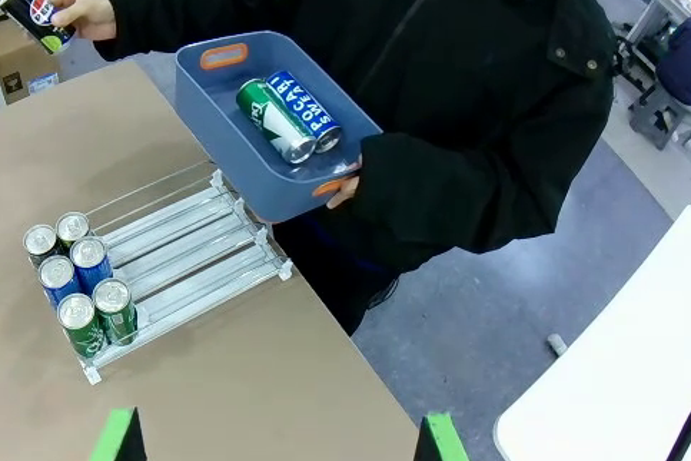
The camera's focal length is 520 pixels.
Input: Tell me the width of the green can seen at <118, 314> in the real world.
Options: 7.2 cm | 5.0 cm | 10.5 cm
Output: 5.0 cm
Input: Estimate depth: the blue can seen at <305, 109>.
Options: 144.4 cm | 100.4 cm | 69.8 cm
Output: 69.8 cm
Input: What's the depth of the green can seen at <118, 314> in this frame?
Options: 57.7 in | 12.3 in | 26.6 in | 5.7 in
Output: 26.6 in
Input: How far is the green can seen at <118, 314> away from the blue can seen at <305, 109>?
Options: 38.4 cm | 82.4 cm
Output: 38.4 cm
